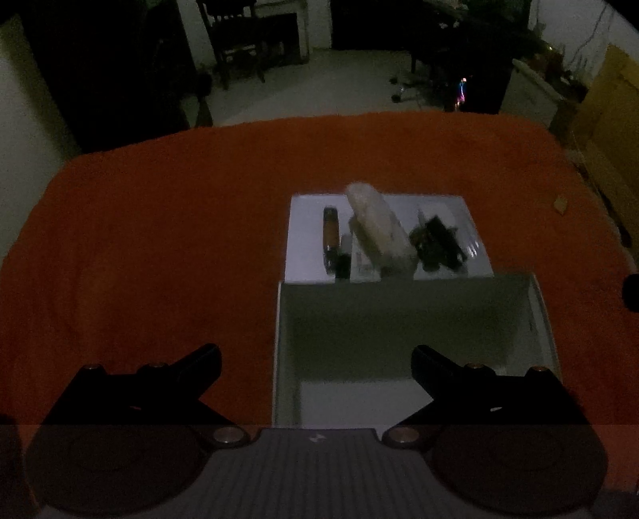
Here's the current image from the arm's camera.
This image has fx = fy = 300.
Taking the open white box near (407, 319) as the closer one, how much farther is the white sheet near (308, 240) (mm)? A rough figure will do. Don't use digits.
Seventy-two millimetres
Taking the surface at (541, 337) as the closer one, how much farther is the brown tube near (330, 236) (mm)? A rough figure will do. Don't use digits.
One hundred seventy-six millimetres
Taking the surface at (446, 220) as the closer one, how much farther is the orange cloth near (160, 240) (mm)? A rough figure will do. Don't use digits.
Ninety-seven millimetres
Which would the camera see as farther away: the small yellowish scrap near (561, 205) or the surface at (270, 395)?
The small yellowish scrap near (561, 205)
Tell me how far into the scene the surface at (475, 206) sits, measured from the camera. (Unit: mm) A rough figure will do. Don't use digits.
Five hundred seventy-five millimetres
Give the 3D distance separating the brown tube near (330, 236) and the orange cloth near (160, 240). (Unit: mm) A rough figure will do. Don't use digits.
Three hundred seventy-five millimetres
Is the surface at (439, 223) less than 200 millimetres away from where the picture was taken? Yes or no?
No
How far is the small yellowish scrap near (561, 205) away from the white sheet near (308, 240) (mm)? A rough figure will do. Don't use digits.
Six hundred sixty-two millimetres
